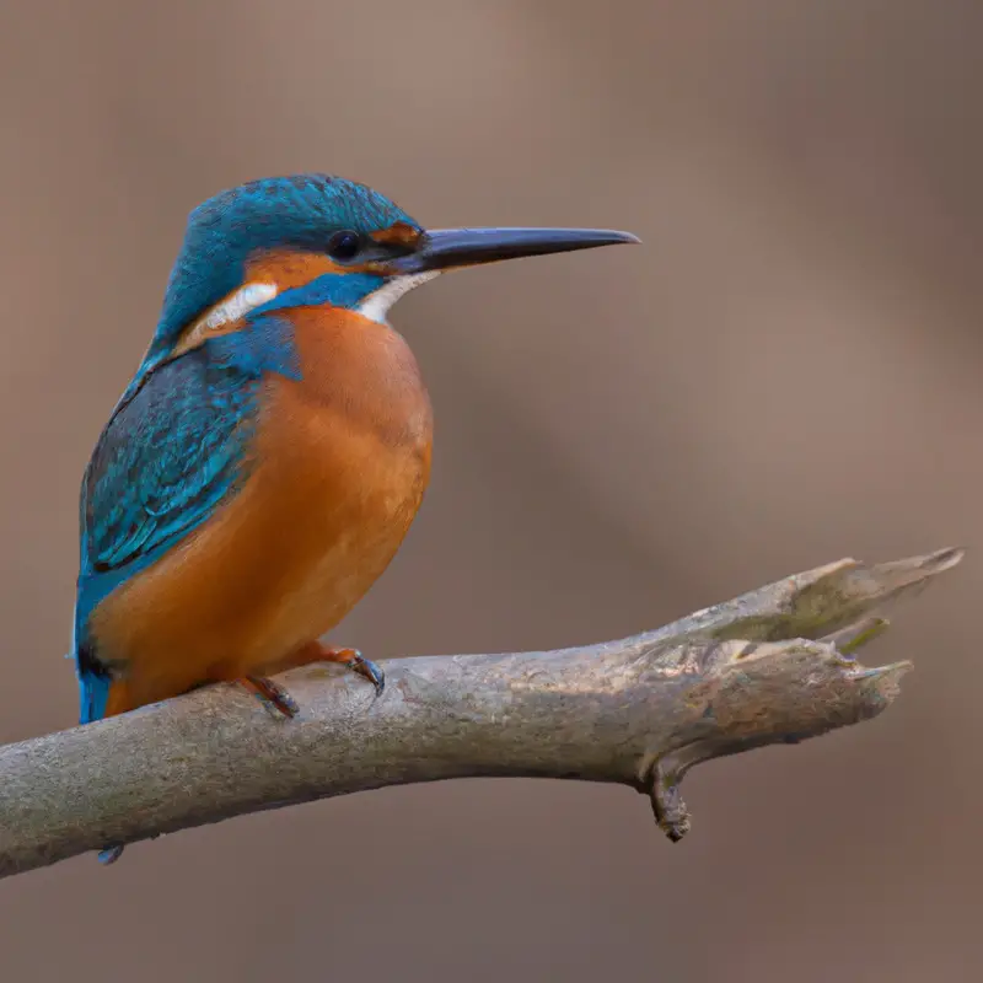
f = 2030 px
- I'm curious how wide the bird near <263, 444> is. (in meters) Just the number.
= 0.055
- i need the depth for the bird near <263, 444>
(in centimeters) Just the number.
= 34.7
